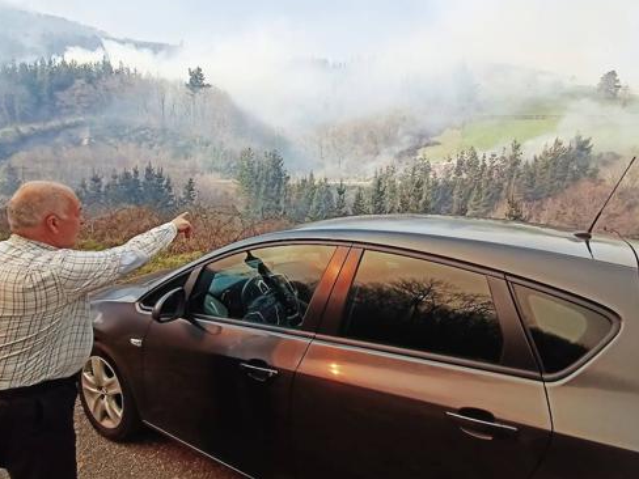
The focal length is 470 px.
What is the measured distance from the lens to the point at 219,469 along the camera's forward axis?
2.83 m

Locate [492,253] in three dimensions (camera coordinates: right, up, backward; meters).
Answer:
(0.68, -0.05, -1.81)

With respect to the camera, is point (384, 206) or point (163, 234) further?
point (384, 206)

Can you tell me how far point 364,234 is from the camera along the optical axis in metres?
2.19

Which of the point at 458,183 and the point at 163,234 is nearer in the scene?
the point at 163,234

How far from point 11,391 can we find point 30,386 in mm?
68

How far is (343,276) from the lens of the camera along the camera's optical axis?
7.00 feet

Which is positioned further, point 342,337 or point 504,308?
point 342,337

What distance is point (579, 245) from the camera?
76.1 inches

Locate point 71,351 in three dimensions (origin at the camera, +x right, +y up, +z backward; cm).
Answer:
(-106, -48, -203)

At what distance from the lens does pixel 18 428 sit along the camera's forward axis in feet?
6.32

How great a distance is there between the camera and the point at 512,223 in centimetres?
250

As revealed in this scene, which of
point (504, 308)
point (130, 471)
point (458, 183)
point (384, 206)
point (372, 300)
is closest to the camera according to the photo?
point (504, 308)

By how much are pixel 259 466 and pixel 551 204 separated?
35.3 m

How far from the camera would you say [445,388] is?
1683 millimetres

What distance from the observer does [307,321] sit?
85.9 inches

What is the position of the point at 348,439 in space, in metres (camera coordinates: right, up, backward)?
(0.12, -0.83, -1.93)

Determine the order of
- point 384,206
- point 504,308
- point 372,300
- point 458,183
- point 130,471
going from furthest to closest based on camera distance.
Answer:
point 458,183
point 384,206
point 130,471
point 372,300
point 504,308

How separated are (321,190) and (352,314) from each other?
55.5 metres

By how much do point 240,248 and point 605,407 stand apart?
183 cm

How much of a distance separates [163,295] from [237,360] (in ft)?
2.55

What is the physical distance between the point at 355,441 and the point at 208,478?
130 centimetres

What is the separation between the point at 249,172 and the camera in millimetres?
62116
